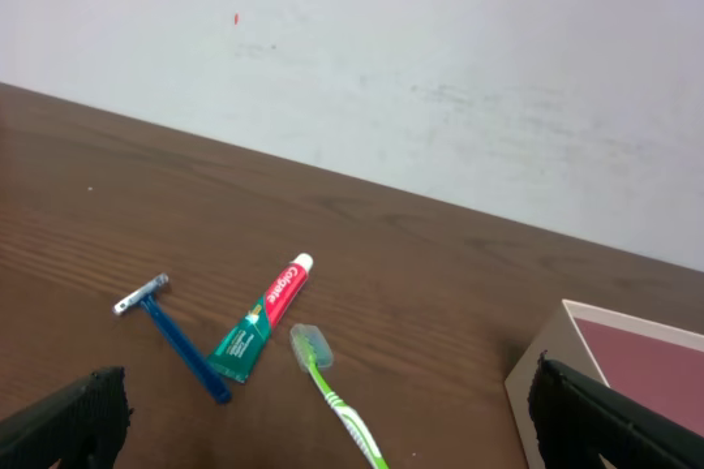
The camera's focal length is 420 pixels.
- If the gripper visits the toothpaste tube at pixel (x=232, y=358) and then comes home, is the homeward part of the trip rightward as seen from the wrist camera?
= yes
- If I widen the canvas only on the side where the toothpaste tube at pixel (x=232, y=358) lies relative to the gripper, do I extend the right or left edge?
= left
